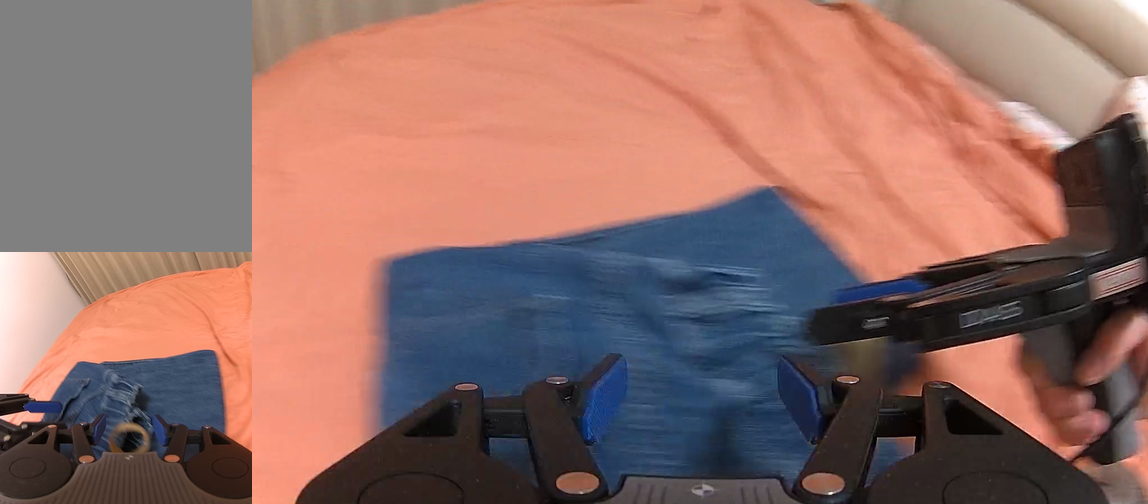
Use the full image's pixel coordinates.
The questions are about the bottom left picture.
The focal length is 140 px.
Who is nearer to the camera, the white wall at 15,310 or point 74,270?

The white wall at 15,310

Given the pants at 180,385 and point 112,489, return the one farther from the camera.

The pants at 180,385

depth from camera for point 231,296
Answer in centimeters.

About 33cm

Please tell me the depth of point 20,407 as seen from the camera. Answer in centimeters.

About 20cm

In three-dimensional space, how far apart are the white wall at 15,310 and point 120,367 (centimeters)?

About 122cm

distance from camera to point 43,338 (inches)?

About 45in

